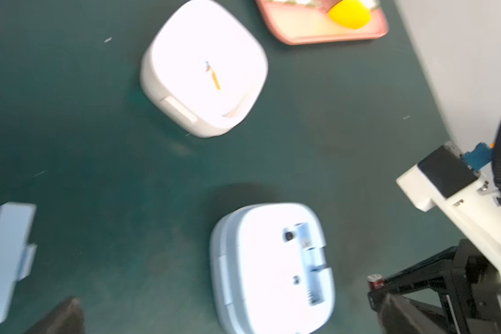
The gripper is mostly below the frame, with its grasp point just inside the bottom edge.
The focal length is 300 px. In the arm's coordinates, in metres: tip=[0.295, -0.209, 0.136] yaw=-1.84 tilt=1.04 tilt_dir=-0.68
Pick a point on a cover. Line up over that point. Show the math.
Cover: pixel (0, 264)
Going straight down, the gripper lands at: (122, 310)
Offset right in the image ≈ -0.067 m
Offset up in the image ≈ 0.021 m
Image right, in the arm's axes = (cos(yaw), sin(yaw)) = (cos(-1.84), sin(-1.84)) = (-0.266, -0.964)
Image up, in the arm's axes = (-sin(yaw), cos(yaw)) = (0.964, -0.266)
Move = offset right × image right + offset up × image up = -0.067 × (-0.266, -0.964) + 0.021 × (0.964, -0.266) = (0.038, 0.059) m
Target = tip + move = (0.295, -0.209) + (0.038, 0.059) = (0.333, -0.150) m
Distance to move = √(0.038² + 0.059²) = 0.070 m
Lined up already (within 0.02 m)? 0.070 ≥ 0.02, so no
